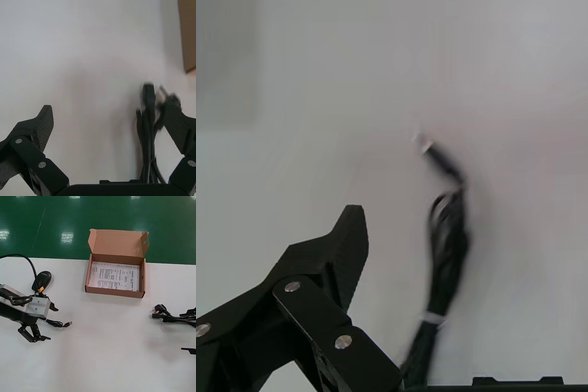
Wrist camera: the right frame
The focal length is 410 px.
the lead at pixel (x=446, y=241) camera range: 9.6 inches
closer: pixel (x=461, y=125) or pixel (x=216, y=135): pixel (x=461, y=125)
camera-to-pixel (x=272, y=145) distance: 11.3 inches
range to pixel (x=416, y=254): 10.1 inches
